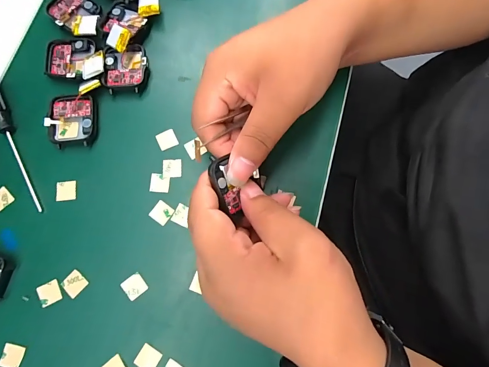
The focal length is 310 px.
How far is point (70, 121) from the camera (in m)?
0.25
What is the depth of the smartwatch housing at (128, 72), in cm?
27.0
